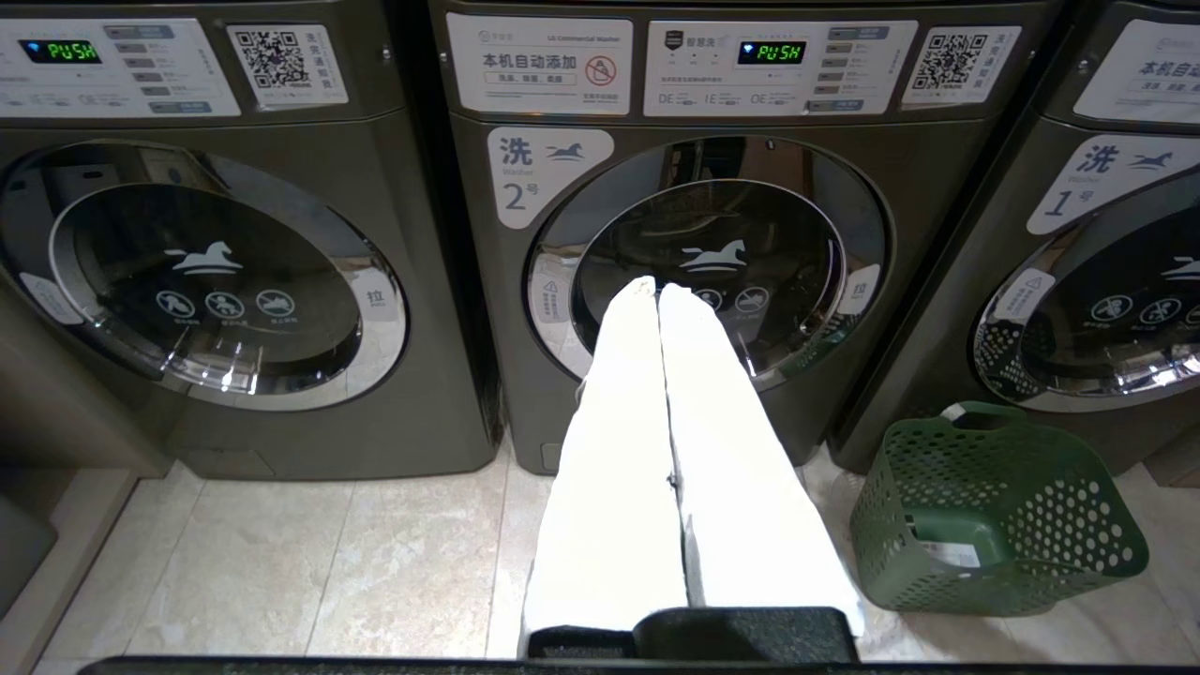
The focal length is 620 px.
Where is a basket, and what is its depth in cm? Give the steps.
Location: (994, 511)
Opposite edges: (999, 406), (999, 616)
Size in the image = 616 − 406 = 210 px
Physical size ≈ 40.2 cm
Depth = focal length × physical size ÷ size in the image = 620 × 40.2 ÷ 210 = 118.7 cm
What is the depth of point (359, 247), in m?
0.869
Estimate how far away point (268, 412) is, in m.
1.152
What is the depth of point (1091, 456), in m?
1.083
